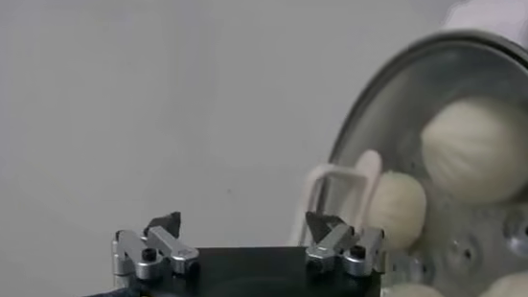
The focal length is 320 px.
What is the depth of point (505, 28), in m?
0.419
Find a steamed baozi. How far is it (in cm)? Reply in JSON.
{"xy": [478, 149], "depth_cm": 20.5}
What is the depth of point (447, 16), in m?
0.523
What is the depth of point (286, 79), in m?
0.535
